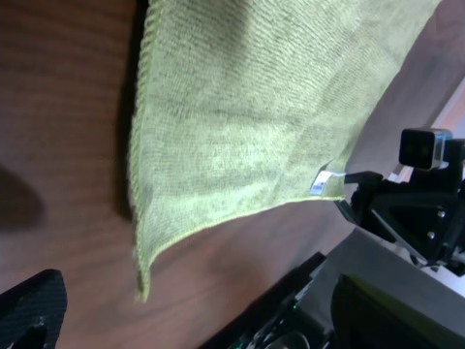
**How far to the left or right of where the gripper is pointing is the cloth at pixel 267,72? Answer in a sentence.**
I need to move sideways to line up with the cloth at pixel 267,72, and the move is 1.3 in right.

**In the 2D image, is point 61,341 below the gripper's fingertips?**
Yes.

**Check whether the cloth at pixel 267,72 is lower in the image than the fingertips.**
No.

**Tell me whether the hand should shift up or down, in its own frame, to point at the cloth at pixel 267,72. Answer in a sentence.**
In the gripper's own frame, the vertical direction toward the cloth at pixel 267,72 is up.

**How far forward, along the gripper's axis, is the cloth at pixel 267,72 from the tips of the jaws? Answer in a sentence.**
Ignoring sideways offset, the cloth at pixel 267,72 is ahead of the fingertips along the tool axis by 3.2 in.

